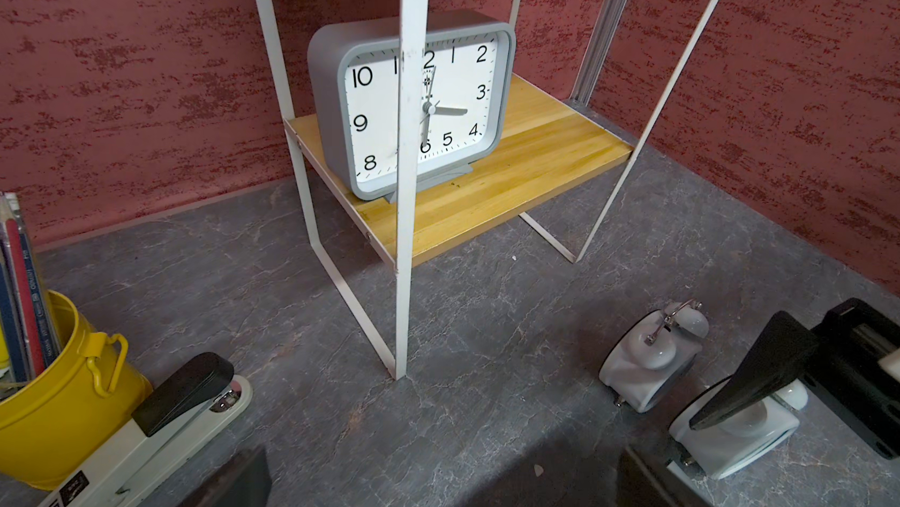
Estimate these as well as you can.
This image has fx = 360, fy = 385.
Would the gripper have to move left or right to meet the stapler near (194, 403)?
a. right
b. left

b.

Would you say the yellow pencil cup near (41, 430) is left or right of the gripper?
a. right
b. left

b.

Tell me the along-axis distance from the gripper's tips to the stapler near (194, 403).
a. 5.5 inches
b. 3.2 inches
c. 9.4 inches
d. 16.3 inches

a.

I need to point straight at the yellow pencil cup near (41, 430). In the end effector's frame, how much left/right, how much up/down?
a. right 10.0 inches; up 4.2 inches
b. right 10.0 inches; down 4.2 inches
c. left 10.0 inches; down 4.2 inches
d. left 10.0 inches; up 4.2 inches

c.

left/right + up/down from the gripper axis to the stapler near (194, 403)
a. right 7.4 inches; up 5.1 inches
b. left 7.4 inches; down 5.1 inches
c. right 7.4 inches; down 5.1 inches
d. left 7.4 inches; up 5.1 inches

b.

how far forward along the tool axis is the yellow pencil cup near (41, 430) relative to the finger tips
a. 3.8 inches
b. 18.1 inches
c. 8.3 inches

a.

